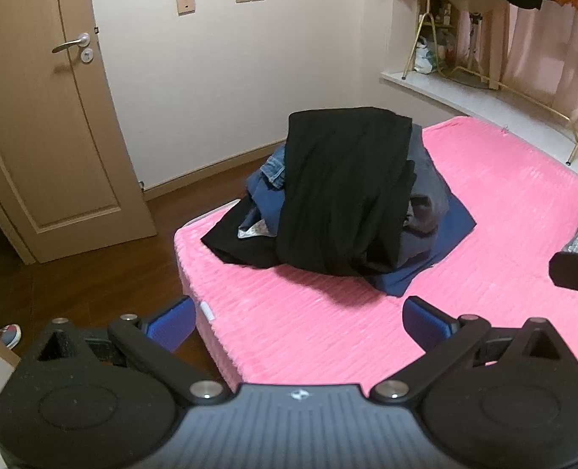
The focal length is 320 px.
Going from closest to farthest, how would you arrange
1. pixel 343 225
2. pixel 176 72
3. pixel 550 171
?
pixel 343 225, pixel 550 171, pixel 176 72

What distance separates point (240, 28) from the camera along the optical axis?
4.240ft

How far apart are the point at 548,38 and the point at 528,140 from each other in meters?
0.852

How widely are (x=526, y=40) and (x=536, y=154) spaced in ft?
3.287

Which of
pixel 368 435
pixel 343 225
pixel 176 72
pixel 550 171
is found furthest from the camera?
pixel 176 72

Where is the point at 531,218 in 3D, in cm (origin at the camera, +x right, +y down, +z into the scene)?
(72.8, -5.3, 76.2)

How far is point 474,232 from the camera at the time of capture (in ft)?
2.427

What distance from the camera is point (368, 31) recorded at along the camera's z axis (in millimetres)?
1585

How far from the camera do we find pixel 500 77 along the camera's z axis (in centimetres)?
157.2

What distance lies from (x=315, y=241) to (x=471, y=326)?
1.617 feet

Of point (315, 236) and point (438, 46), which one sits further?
point (438, 46)

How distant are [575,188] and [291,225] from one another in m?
1.149

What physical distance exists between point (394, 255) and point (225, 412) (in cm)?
51.9

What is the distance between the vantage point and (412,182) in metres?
0.539

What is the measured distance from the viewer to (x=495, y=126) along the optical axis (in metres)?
1.227

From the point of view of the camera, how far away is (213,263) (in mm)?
711

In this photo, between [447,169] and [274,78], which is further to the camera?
[274,78]

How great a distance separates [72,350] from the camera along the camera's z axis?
0.251 feet

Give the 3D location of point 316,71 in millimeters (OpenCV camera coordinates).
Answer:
(148, -937, 1671)

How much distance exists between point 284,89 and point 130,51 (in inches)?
34.25

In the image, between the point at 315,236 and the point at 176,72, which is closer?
the point at 315,236

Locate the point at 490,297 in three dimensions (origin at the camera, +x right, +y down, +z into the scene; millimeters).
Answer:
(451, 141, 608)

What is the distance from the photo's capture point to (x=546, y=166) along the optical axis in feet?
3.176
